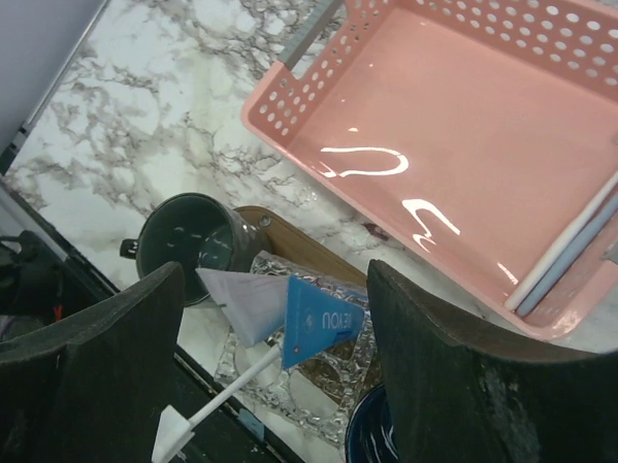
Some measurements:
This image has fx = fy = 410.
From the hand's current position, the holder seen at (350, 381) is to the right.
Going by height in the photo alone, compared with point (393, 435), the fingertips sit higher.
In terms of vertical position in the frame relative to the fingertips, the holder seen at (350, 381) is further down.
